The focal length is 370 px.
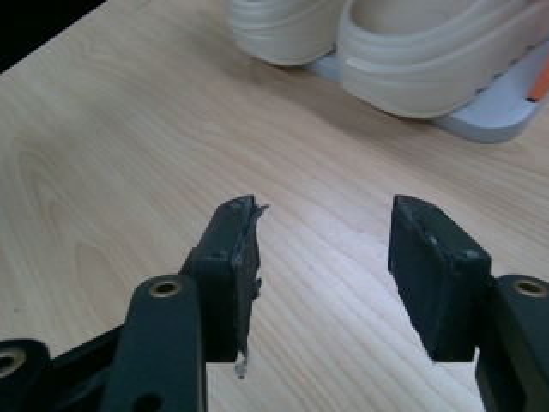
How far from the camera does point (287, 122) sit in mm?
269

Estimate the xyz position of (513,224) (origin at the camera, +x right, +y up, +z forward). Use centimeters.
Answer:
(12.1, -0.9, 18.1)

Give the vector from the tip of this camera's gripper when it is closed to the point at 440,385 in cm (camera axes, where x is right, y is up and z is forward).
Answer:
(5.6, -7.1, 4.4)

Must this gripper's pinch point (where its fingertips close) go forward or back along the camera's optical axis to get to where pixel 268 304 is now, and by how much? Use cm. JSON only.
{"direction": "forward", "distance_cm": 8.8}

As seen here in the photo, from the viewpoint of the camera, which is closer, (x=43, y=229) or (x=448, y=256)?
(x=448, y=256)

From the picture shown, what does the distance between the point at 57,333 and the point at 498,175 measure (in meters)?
0.273

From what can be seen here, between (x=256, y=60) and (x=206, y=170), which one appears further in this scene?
(x=256, y=60)

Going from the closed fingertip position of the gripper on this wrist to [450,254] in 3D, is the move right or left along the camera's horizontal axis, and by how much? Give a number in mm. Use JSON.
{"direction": "right", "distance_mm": 19}

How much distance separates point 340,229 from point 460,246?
0.138m

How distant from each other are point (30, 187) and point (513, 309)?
35.6 cm

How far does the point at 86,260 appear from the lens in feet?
0.841

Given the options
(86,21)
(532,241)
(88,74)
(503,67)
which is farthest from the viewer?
(86,21)

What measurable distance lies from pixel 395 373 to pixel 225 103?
228 mm

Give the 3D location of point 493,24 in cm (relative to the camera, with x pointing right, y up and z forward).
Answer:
(11.2, 9.3, 18.4)

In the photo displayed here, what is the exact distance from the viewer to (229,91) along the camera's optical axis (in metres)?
0.309

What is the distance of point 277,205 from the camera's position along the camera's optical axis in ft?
0.764

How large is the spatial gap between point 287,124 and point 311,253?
4.11 inches

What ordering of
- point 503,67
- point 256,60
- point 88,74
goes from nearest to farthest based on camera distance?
1. point 503,67
2. point 256,60
3. point 88,74

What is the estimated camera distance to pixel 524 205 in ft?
0.607

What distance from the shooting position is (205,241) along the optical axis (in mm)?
80

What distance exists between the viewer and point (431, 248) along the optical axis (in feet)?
0.247

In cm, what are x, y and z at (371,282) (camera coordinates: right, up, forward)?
(5.0, -3.9, 18.9)

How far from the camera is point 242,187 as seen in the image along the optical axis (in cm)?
24.9

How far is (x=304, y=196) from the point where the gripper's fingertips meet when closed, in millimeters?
119

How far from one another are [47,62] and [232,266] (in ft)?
1.562

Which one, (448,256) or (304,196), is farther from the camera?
(304,196)

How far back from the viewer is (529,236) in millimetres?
176
